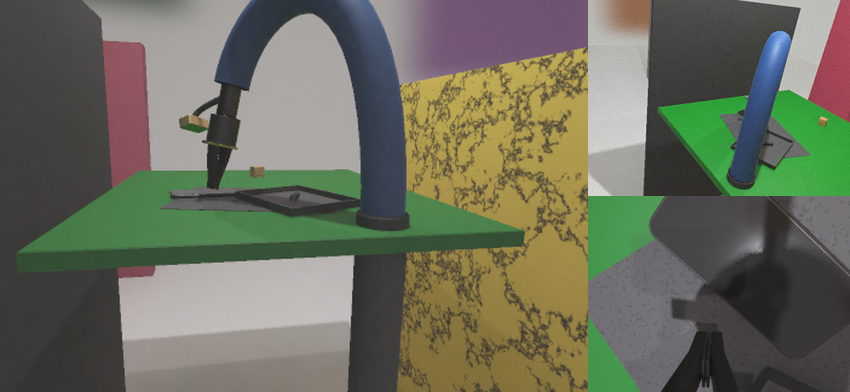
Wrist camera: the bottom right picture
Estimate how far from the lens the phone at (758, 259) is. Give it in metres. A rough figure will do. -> The phone at (758, 259) is at a depth of 0.14m.
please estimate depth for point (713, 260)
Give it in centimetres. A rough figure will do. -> In this image, the depth of point (713, 260) is roughly 14cm.
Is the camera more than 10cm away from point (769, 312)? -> yes
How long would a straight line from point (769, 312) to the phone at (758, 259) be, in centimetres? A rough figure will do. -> In the real scene, point (769, 312) and the phone at (758, 259) are separated by 4cm, point to point.
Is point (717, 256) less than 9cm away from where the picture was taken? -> no
